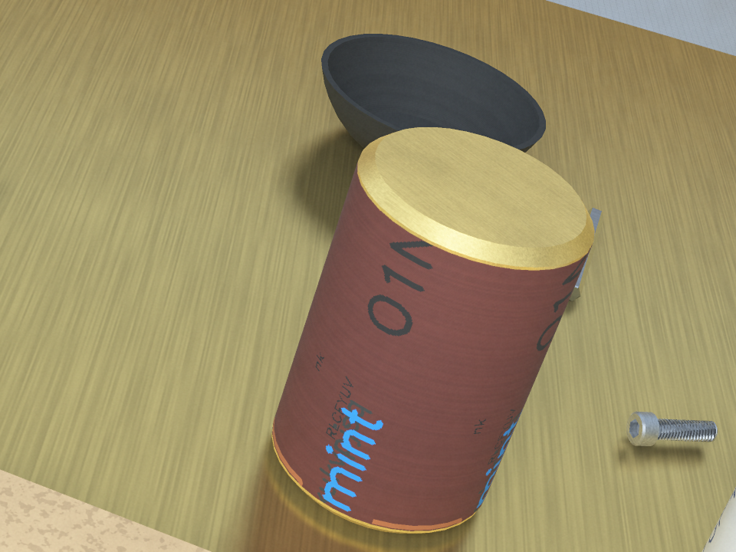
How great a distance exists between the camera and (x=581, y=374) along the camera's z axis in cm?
62.9

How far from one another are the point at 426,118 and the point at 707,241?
0.141 metres

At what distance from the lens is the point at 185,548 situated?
0.425 m

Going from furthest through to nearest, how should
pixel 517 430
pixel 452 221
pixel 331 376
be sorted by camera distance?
pixel 517 430 > pixel 331 376 > pixel 452 221

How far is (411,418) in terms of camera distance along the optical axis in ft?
1.609

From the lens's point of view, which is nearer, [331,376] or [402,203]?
[402,203]

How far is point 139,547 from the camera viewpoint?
1.380 feet

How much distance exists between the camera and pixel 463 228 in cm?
46.4

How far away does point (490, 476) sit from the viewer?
1.720ft

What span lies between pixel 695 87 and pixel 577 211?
1.440ft

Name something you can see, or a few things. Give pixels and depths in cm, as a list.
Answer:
- can (428, 327): 47.4 cm
- bolt (667, 429): 59.8 cm

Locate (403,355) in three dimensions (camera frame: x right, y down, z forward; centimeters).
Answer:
(1.0, 2.3, 48.1)

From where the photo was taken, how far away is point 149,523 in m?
0.491

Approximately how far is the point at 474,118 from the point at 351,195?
288mm

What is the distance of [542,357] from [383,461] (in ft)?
0.189

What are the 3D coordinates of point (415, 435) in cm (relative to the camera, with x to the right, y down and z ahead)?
(1.4, 4.8, 49.4)

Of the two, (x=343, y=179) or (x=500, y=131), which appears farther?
(x=500, y=131)

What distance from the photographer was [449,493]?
0.511 m
